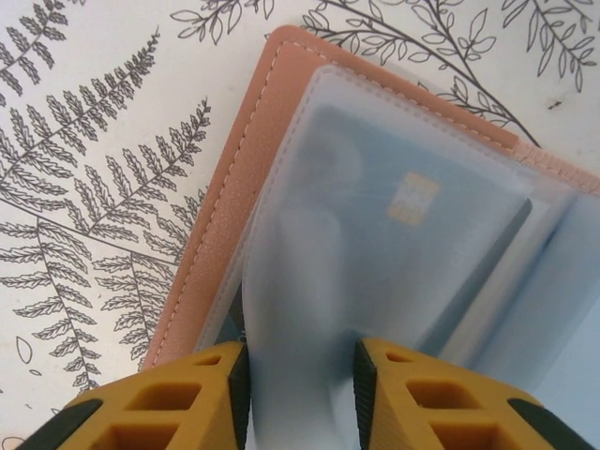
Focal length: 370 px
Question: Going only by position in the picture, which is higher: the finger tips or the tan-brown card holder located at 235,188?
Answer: The tan-brown card holder located at 235,188

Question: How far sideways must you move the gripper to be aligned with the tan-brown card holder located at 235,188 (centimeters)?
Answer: Left 1.6 centimeters

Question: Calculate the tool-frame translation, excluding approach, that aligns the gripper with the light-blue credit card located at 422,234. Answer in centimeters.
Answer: Right 2.8 centimeters and up 3.2 centimeters

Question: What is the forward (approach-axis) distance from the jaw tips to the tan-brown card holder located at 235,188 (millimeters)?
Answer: 14 millimeters

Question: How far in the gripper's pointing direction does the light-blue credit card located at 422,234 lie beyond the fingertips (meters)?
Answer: 0.007 meters

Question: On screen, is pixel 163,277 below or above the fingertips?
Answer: Above

